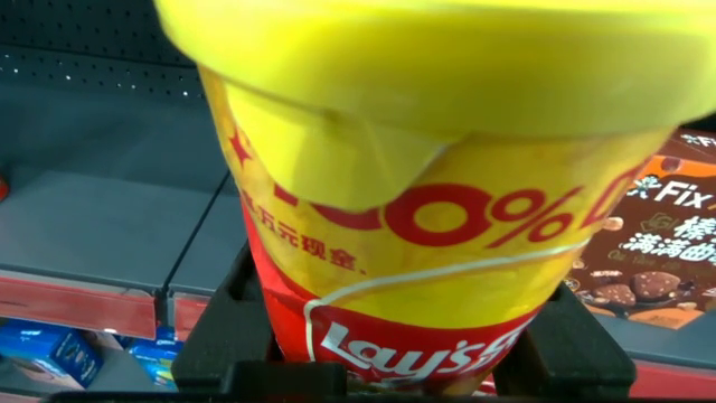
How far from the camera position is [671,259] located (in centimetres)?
24.6

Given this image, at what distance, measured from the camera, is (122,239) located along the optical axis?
32.2 cm

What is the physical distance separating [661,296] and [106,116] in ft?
1.930

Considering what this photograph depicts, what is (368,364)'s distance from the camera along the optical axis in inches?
2.75

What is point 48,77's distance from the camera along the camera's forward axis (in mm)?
470

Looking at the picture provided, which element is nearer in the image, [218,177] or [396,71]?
[396,71]

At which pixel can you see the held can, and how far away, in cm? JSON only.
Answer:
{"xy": [435, 168], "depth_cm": 4.1}

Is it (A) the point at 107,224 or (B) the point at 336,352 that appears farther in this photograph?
(A) the point at 107,224

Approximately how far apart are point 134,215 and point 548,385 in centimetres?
37.0

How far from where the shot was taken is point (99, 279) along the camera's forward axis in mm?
295

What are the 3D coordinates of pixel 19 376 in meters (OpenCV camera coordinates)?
(-0.590, 0.309, 0.621)

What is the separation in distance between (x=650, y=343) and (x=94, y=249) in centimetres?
46.9

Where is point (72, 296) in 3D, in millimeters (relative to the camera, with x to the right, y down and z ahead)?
(-236, 80, 293)

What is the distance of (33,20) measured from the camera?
0.431 m

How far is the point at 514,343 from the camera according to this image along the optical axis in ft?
0.248

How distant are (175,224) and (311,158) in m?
0.338

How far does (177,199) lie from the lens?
1.172 feet

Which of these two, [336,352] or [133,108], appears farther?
[133,108]
